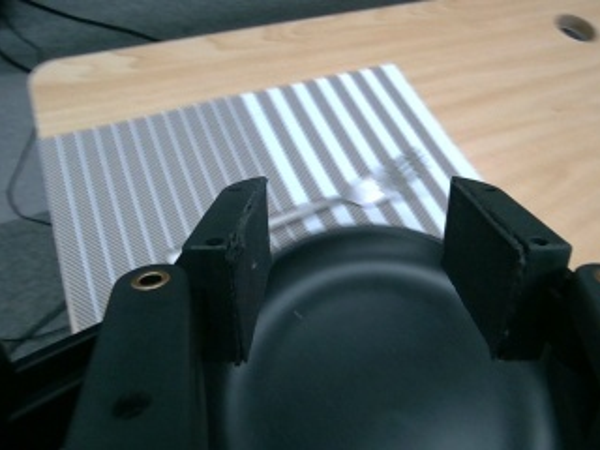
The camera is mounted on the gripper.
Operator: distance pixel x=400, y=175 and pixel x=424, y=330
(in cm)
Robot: 12.3
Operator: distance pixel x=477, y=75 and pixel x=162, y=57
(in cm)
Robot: 28.9
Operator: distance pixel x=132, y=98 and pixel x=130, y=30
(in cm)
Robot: 120.6
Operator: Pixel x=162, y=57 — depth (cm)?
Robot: 35.4
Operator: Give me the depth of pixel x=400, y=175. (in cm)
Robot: 31.0
